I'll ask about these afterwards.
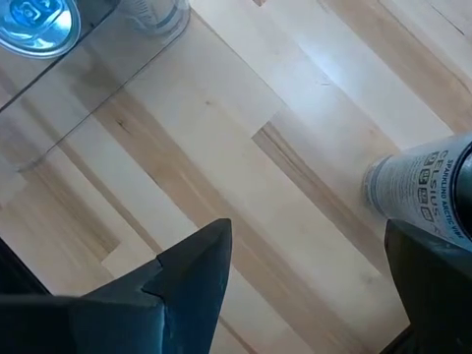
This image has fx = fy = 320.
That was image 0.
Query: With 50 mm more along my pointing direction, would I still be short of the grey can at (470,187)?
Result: no
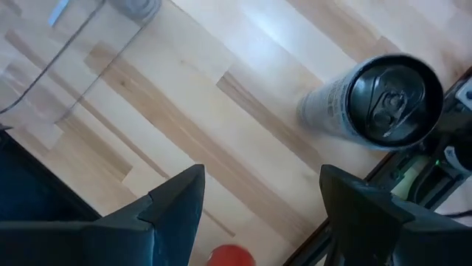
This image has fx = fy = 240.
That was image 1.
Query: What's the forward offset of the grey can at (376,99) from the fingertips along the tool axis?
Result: approximately 40 mm
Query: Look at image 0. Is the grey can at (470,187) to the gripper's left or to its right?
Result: right
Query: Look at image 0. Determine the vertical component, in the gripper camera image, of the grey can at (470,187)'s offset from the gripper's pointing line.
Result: up: 8 mm
